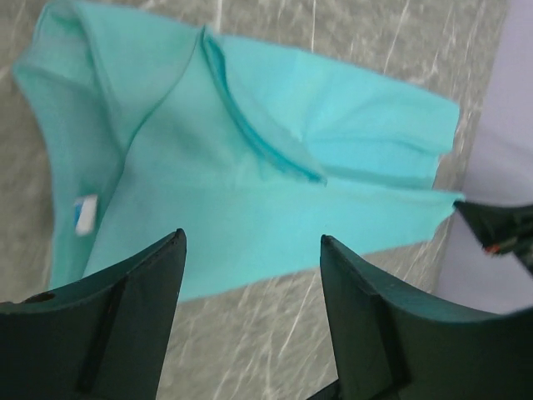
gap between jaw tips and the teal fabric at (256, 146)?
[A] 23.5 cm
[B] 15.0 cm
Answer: B
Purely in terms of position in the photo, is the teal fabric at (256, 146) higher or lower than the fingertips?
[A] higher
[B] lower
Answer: A
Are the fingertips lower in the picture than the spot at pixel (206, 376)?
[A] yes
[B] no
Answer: B
